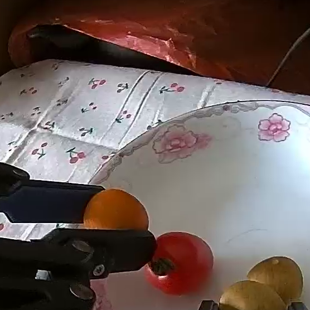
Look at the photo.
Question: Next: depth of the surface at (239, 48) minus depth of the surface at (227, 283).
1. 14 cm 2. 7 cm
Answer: 1

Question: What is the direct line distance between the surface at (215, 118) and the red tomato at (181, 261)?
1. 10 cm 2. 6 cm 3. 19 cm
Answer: 1

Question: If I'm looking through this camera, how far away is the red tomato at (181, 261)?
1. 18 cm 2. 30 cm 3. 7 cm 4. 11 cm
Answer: 1

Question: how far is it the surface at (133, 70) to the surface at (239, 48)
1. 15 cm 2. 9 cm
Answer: 2

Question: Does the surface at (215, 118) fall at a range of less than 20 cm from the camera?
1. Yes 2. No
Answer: 2

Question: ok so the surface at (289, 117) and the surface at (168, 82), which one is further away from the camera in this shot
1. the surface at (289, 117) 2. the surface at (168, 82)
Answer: 2

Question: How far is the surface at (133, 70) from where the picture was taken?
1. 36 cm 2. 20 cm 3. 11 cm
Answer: 1

